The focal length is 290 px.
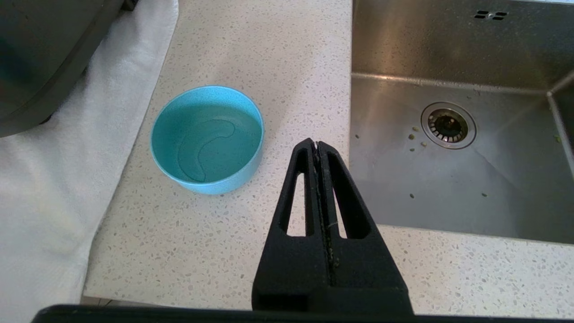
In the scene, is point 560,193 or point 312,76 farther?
point 560,193

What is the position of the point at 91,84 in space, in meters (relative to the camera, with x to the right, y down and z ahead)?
(-0.249, -0.098, 0.365)

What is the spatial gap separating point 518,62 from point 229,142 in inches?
25.46

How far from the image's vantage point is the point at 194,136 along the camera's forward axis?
0.334 metres

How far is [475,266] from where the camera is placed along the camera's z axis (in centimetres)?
29.5

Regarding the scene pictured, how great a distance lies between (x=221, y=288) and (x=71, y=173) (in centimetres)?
21.3

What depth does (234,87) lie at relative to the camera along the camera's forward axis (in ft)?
1.252

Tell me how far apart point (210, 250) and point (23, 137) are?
0.257m

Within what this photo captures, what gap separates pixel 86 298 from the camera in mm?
277

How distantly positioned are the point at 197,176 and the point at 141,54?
204mm

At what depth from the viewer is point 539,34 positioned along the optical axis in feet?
1.805

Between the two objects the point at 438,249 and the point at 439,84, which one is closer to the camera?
the point at 438,249

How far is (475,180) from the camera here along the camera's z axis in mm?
589

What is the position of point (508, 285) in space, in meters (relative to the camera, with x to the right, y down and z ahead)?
(0.221, 0.124, 0.288)

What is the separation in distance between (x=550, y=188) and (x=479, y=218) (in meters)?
0.187

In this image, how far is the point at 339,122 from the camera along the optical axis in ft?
1.182

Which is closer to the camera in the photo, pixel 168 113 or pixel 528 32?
pixel 168 113

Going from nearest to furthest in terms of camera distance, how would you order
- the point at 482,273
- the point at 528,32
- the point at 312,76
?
the point at 482,273 → the point at 312,76 → the point at 528,32

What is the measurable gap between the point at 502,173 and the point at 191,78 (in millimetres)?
632

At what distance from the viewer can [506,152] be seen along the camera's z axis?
62.5 centimetres

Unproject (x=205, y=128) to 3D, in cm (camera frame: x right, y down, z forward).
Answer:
(-9.6, -3.9, 33.6)

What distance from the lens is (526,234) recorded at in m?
0.555

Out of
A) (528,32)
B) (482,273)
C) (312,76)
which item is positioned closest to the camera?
(482,273)
